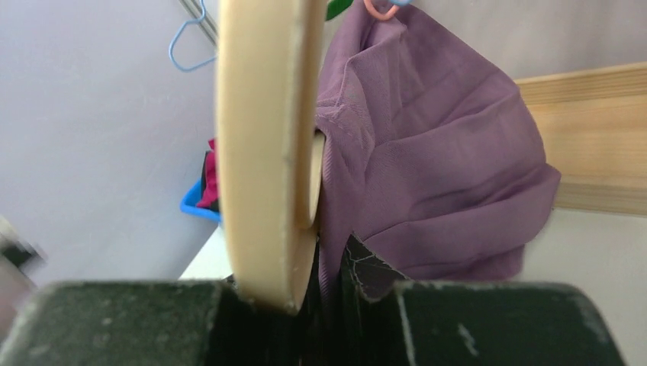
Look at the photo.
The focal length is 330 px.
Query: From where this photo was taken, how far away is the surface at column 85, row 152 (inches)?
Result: Around 26.5 inches.
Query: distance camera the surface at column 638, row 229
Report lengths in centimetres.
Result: It's roughly 37.3 centimetres from the lens.
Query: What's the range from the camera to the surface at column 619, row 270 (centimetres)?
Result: I'd estimate 35.5 centimetres.
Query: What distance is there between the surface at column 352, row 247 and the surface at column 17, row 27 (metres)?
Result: About 0.808 metres apart.
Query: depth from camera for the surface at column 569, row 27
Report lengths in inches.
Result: I'd say 19.5 inches.
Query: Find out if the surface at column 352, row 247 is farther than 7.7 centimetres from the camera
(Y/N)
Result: Y.
